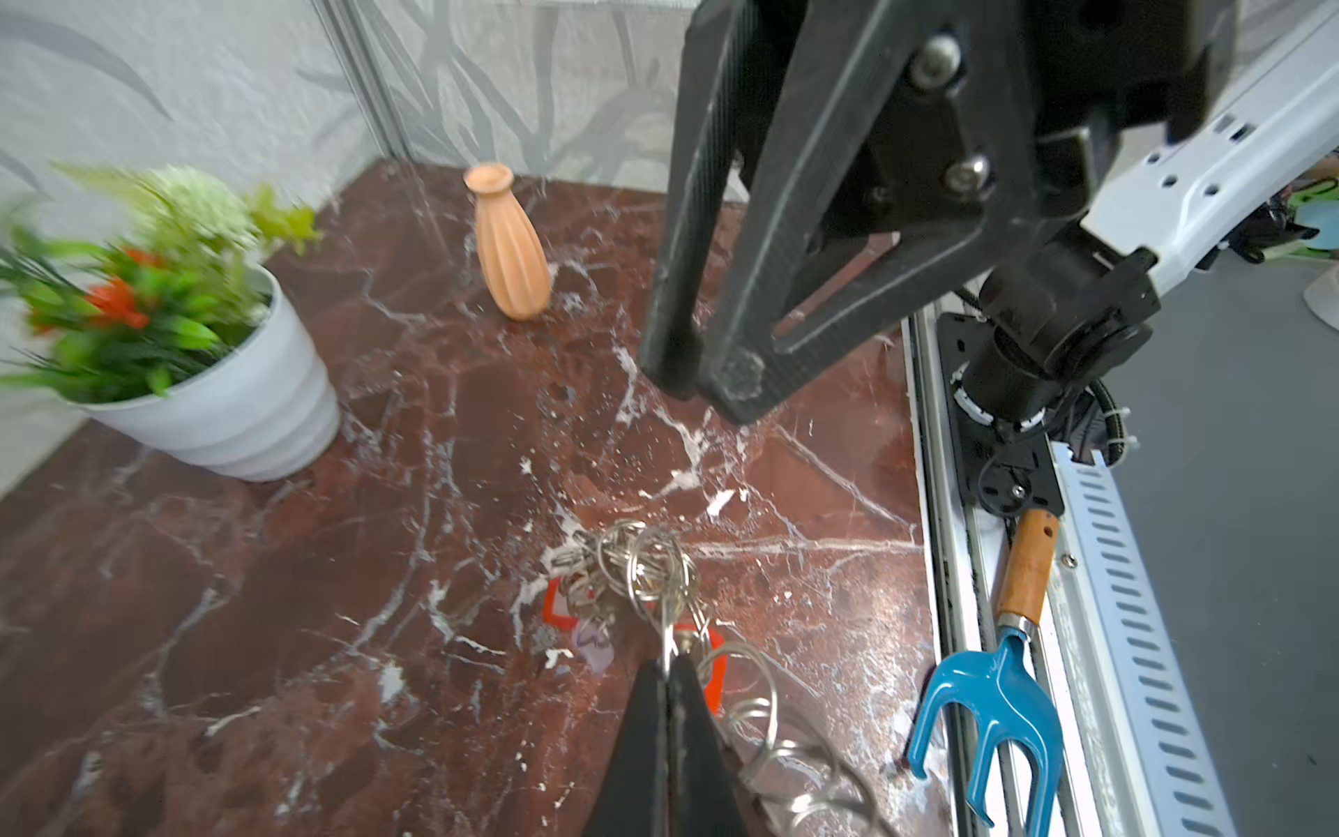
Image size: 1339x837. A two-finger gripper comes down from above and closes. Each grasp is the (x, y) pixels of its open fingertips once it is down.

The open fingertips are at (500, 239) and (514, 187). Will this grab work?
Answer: Yes

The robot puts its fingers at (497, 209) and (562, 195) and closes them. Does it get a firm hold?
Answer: No

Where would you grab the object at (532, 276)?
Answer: [[466, 223], [533, 208]]

